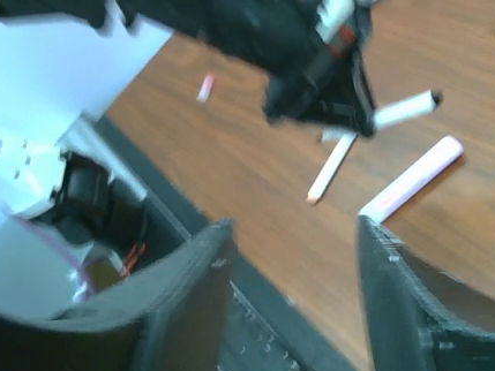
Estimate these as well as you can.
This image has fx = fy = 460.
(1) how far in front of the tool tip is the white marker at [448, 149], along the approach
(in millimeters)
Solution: 214
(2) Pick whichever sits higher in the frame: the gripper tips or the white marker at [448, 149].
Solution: the white marker at [448, 149]
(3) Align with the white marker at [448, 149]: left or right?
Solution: right
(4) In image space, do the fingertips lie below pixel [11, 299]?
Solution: no
